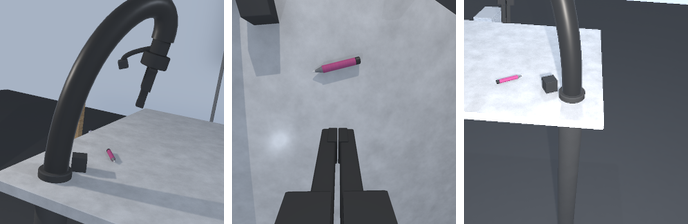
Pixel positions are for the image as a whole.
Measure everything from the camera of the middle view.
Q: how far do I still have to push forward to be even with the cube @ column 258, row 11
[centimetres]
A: 15.2 cm more.
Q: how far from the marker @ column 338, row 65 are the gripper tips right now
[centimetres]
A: Close to 18.4 cm.
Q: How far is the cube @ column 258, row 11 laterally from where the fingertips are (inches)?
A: About 4.6 in left.
